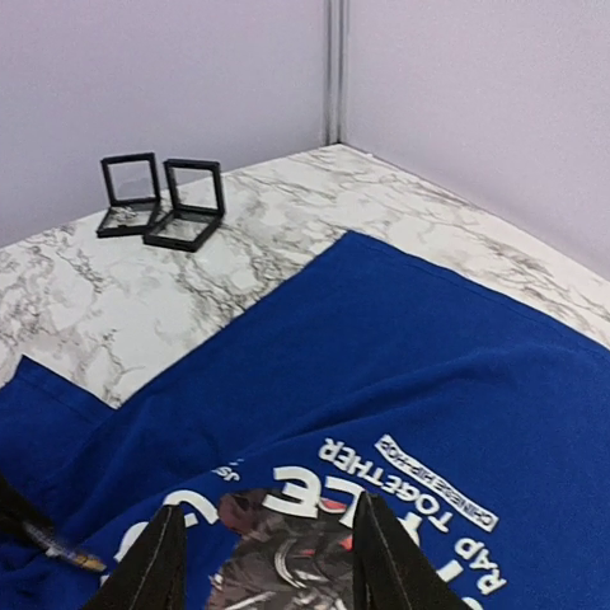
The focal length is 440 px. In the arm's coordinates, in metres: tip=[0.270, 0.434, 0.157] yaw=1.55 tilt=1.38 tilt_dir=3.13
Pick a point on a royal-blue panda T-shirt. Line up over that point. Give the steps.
Royal-blue panda T-shirt: at (383, 375)
Going straight down, the gripper lands: below the image
Offset right in the image ≈ 0.088 m
Offset up in the image ≈ 0.171 m
Image right, in the arm's axes = (cos(yaw), sin(yaw)) = (cos(1.55), sin(1.55)) = (0.021, 1.000)
Image up, in the arm's axes = (-sin(yaw), cos(yaw)) = (-1.000, 0.021)
Move = offset right × image right + offset up × image up = 0.088 × (0.021, 1.000) + 0.171 × (-1.000, 0.021) = (-0.169, 0.092) m
Goal = tip + move = (0.270, 0.434) + (-0.169, 0.092) = (0.101, 0.526) m
Length of the move = √((-0.169)² + 0.092²) = 0.192 m
Lined up before the move (within 0.02 m)? 0.192 ≥ 0.02, so no
